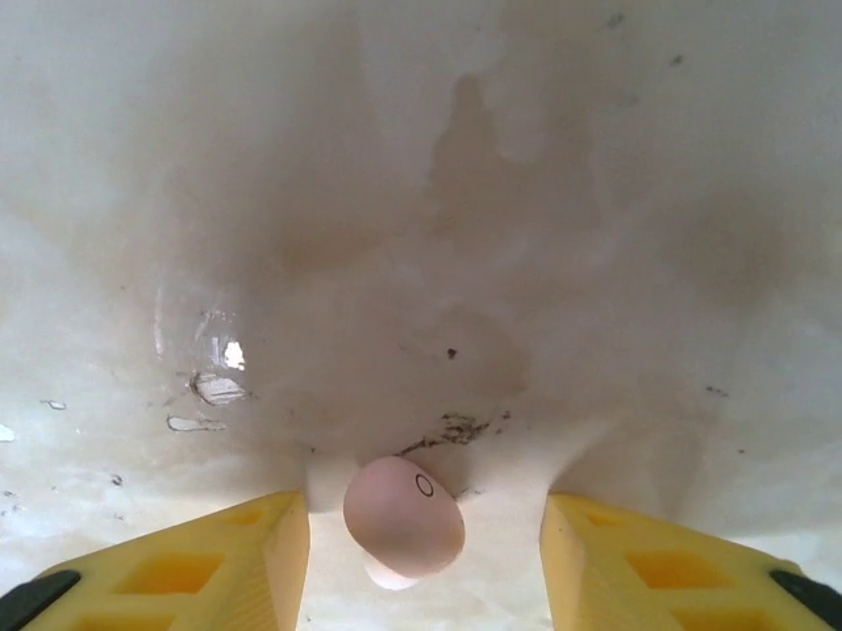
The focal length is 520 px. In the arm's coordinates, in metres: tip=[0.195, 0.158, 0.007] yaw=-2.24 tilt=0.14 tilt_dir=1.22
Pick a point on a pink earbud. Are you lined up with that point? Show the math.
Pink earbud: pixel (401, 519)
Going straight down, the gripper lands at: (424, 516)
Gap right in the image ≈ -0.002 m
Gap up in the image ≈ 0.010 m
Image right, in the arm's axes = (cos(yaw), sin(yaw)) = (cos(-2.24), sin(-2.24)) = (-0.620, -0.784)
Image up, in the arm's axes = (-sin(yaw), cos(yaw)) = (0.784, -0.620)
Move = gap right × image right + gap up × image up = -0.002 × (-0.620, -0.784) + 0.010 × (0.784, -0.620) = (0.009, -0.005) m
New position = tip + move = (0.195, 0.158) + (0.009, -0.005) = (0.204, 0.153) m
Distance to move = √(0.009² + (-0.005)²) = 0.010 m
Lined up (within 0.02 m)? 0.010 < 0.02, so yes
